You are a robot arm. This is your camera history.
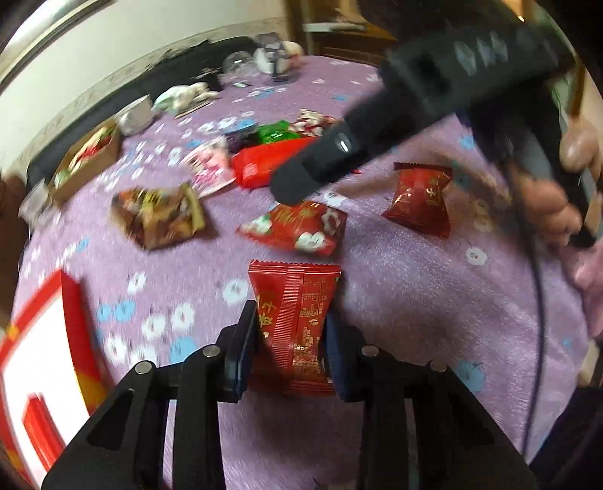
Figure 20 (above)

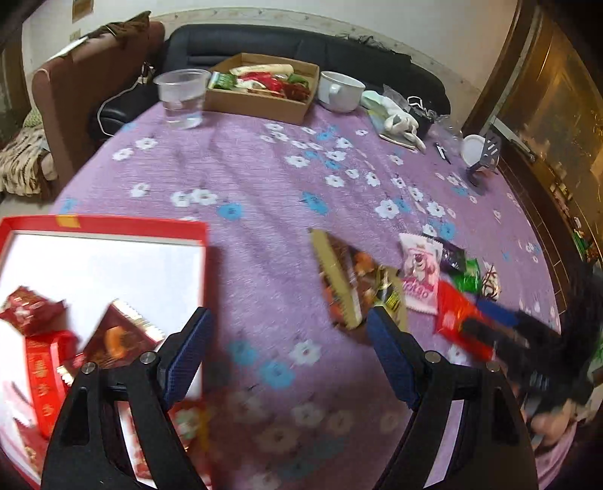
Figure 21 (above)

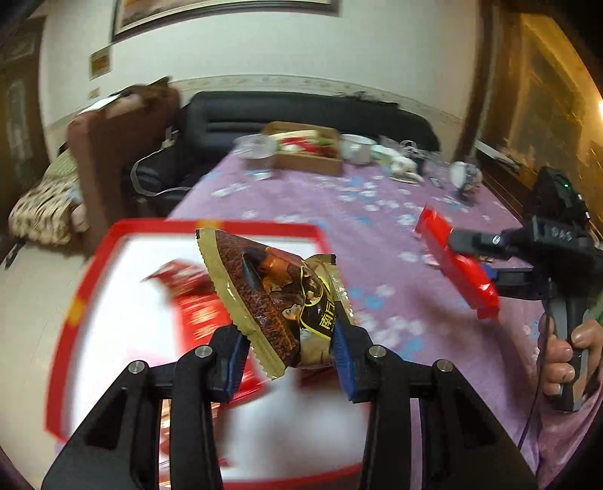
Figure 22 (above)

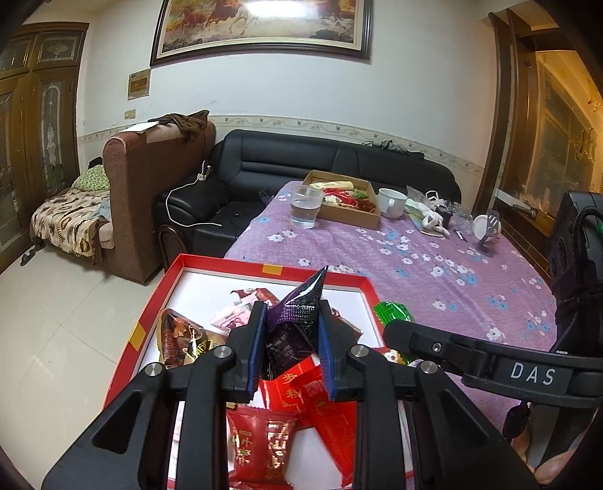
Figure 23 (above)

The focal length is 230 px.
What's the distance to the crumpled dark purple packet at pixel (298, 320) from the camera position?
It's roughly 0.101 m from the lens.
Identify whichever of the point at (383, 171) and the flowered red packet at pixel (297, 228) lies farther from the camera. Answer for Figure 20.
The point at (383, 171).
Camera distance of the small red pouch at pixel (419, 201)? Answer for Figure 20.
It's 0.145 m away.
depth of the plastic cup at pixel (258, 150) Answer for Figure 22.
It's about 0.397 m away.
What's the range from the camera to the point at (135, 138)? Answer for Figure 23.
Around 0.858 m.
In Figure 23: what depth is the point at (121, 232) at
Around 1.061 m.
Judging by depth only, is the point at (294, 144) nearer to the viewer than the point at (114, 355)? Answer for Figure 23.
No.
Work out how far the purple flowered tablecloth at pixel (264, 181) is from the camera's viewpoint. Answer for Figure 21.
It's roughly 0.227 m from the lens.
